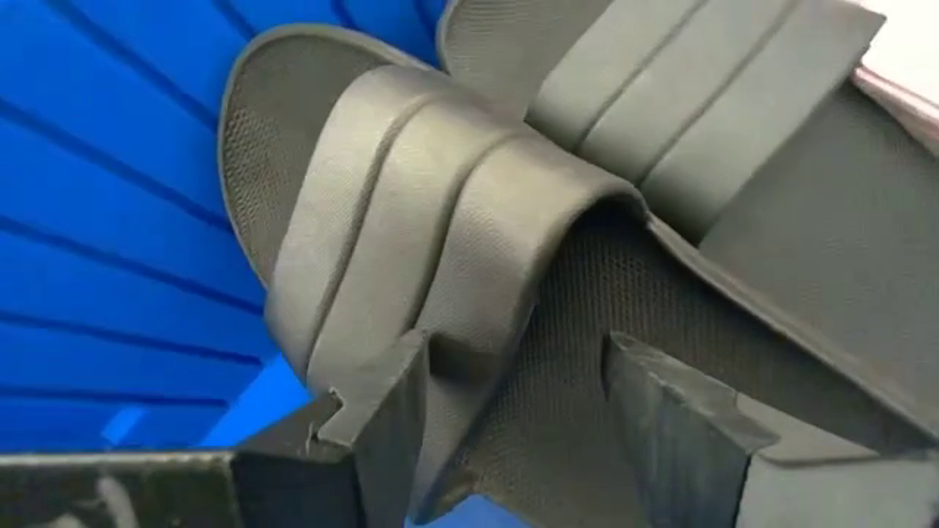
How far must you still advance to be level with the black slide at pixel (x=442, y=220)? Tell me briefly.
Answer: Around 7 millimeters to go.
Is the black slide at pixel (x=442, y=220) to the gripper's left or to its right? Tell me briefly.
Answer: Left, no doubt.
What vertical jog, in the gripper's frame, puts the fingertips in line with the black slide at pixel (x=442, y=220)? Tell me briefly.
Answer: The gripper should go 29 millimeters up.
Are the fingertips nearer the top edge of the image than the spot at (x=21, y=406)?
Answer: Yes.
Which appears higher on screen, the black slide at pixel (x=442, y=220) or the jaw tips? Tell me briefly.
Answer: In the photo, the black slide at pixel (x=442, y=220) appears higher than the jaw tips.
